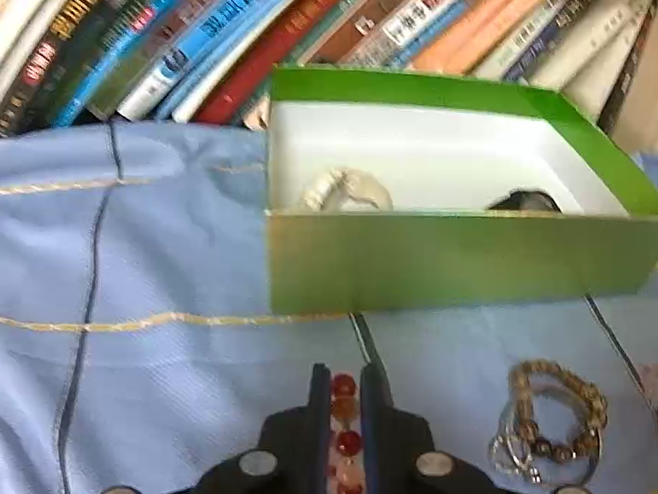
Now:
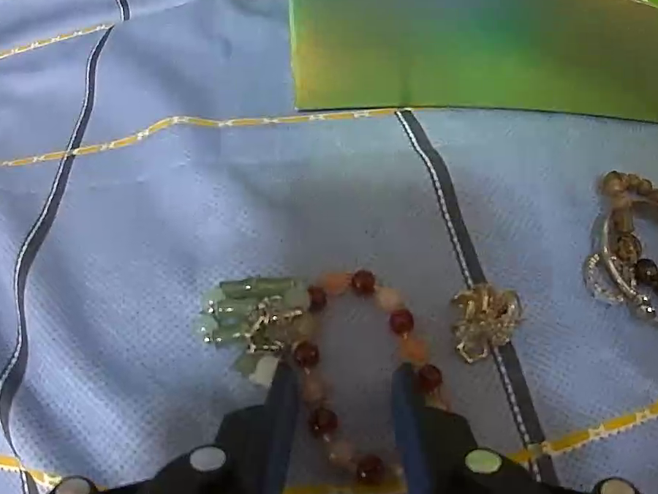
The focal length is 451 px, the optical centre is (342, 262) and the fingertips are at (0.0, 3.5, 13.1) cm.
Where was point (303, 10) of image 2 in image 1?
[278, 249]
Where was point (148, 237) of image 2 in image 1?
[158, 420]
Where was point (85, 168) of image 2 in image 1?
[97, 346]
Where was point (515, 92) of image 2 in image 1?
[448, 295]
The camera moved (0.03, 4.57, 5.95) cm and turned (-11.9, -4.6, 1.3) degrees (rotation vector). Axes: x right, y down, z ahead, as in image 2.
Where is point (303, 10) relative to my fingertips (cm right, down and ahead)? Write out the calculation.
Same point in image 1: (278, 249)
Lens distortion: too large to triangulate
Estimated depth ≈ 15.5 cm
Right of the camera ≈ -1.5 cm
Down from the camera ≈ -9.8 cm
Offset = (right, down, depth) - fingertips = (-1.5, -9.8, 15.5) - (0.0, 3.5, 13.1) = (-1.5, -13.3, 2.4) cm
Would closing now pinch that exact spot? no
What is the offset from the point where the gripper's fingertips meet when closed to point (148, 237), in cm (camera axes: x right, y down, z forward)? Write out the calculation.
Same point in image 1: (158, 420)
Lens distortion: too large to triangulate
Estimated depth ≈ 15.7 cm
Right of the camera ≈ -7.3 cm
Down from the camera ≈ -0.9 cm
Offset = (right, down, depth) - fingertips = (-7.3, -0.9, 15.7) - (0.0, 3.5, 13.1) = (-7.3, -4.4, 2.6) cm
Would closing now pinch that exact spot? no
